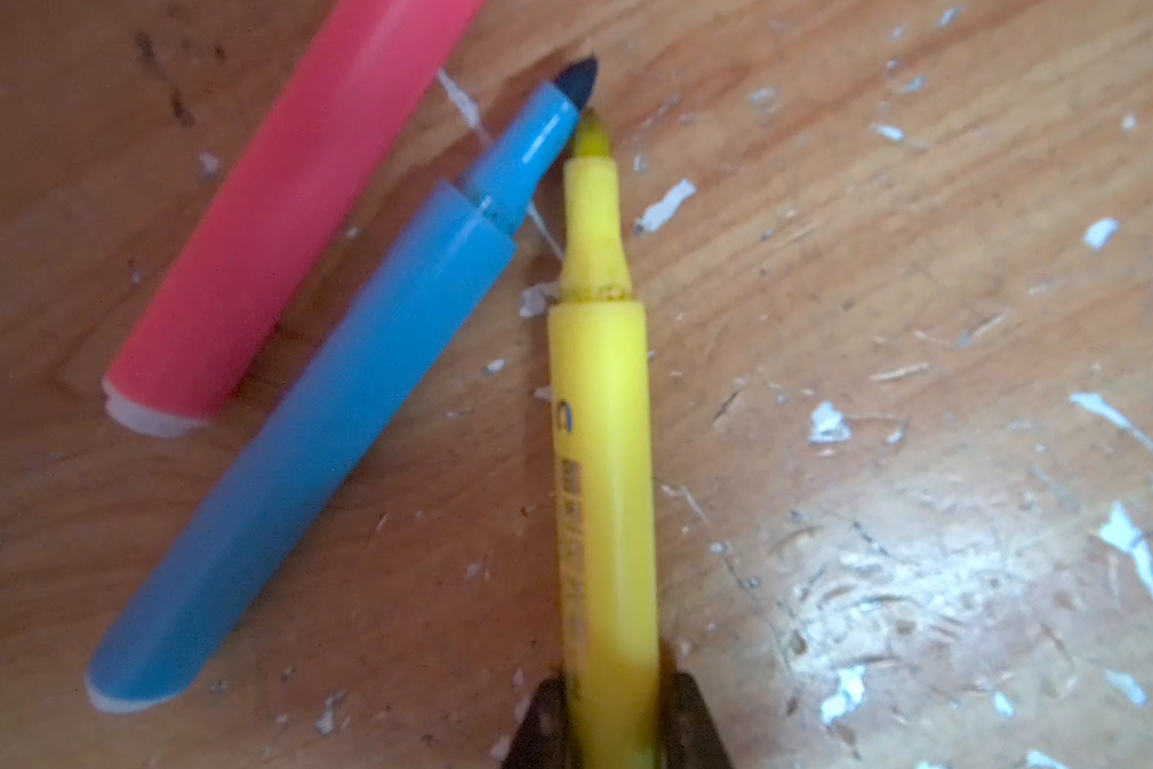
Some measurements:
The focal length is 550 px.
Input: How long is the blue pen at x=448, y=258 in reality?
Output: About 12.3 cm.
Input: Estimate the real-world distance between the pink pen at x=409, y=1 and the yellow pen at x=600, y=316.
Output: About 5.1 cm.
